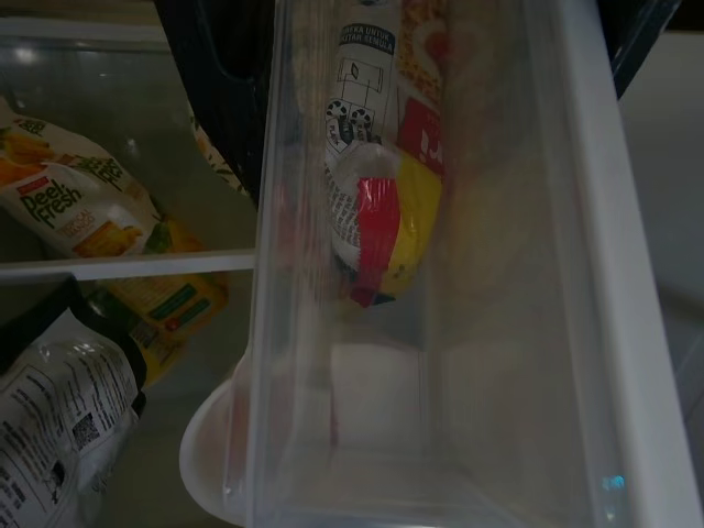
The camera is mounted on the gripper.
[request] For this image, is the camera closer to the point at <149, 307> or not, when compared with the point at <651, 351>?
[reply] no
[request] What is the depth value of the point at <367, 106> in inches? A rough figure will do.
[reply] approximately 3 inches
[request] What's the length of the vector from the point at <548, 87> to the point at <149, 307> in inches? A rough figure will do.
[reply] approximately 10 inches
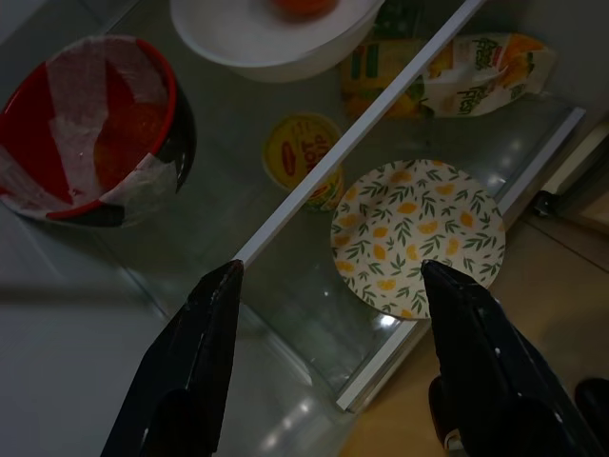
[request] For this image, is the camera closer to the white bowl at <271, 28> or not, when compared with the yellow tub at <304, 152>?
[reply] yes
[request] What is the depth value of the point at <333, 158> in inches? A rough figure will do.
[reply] approximately 8 inches
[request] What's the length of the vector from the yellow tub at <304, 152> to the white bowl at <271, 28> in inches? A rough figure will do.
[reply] approximately 4 inches
